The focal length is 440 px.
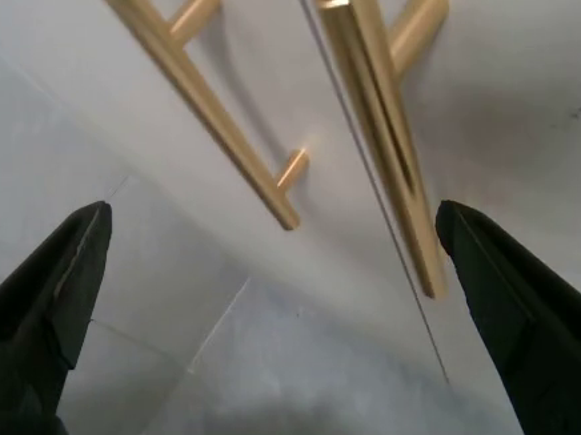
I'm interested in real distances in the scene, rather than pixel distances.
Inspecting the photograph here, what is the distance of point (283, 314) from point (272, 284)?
0.217ft

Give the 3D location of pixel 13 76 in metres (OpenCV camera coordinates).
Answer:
(-0.317, -0.162, 0.468)

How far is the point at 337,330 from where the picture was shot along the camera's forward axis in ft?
2.590

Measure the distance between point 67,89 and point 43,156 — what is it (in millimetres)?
124

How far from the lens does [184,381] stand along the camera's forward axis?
84.6cm

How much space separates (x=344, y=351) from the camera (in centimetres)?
76.7

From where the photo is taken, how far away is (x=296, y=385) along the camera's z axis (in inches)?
30.12

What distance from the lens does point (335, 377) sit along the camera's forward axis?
2.458 feet

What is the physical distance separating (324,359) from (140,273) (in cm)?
35.3

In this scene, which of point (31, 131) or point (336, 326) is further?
point (336, 326)

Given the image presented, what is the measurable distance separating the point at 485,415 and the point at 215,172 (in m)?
0.535

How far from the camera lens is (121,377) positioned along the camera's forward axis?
750mm

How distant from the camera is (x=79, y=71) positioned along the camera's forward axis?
0.381 metres

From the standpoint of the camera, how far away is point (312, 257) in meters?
0.492

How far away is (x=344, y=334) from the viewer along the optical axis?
782mm

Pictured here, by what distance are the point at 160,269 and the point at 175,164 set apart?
0.311m

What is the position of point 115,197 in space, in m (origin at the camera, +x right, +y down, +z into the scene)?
(-0.261, -0.030, 0.623)

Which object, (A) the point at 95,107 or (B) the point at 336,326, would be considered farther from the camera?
(B) the point at 336,326

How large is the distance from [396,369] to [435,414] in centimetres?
8.5

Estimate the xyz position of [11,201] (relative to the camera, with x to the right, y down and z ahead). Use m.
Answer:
(-0.355, -0.020, 0.517)
